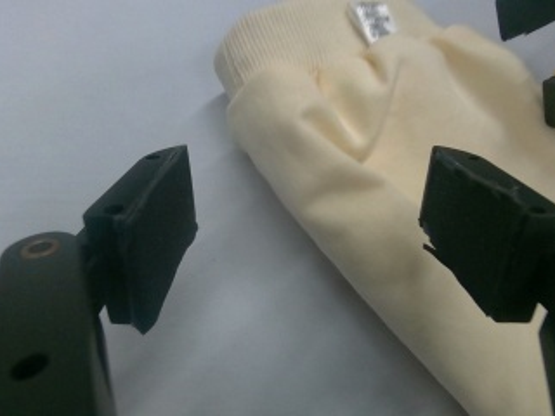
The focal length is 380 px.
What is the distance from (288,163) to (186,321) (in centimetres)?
6.5

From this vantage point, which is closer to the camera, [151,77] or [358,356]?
[358,356]

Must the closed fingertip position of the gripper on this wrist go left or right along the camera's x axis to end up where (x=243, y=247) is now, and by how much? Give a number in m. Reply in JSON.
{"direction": "left", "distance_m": 0.019}

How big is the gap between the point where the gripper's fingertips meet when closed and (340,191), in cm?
1.9

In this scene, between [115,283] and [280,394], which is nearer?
[115,283]

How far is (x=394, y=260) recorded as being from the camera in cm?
11.9

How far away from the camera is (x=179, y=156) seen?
0.102 meters

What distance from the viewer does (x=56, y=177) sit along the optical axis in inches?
5.57

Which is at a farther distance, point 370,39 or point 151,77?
point 151,77

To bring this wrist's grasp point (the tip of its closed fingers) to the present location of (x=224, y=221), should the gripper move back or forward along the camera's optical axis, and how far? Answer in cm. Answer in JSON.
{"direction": "forward", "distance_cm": 4.1}

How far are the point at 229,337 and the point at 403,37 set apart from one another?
124 mm

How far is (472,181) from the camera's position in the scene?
0.089m

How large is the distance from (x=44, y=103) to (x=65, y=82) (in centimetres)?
1.3

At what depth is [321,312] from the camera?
0.466 ft

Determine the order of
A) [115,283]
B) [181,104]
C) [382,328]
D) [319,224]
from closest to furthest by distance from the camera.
[115,283]
[319,224]
[382,328]
[181,104]

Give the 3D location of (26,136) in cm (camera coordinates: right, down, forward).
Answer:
(-9.7, -2.8, 14.6)

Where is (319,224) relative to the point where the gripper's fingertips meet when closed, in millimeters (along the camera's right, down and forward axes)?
(8, 10, 16)

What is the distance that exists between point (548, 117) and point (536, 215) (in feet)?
0.315

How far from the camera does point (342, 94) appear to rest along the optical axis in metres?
0.129

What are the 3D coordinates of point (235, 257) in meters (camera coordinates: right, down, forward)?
(-0.016, 0.019, 0.144)

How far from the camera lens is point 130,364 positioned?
0.121m

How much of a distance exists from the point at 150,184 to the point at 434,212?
0.075m

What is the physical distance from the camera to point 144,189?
85mm

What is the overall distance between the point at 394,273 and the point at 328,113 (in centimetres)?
5.6

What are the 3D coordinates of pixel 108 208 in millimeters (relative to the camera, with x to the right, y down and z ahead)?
(-35, 0, 78)

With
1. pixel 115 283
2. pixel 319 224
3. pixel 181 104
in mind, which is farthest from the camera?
pixel 181 104

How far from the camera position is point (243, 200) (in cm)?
15.5
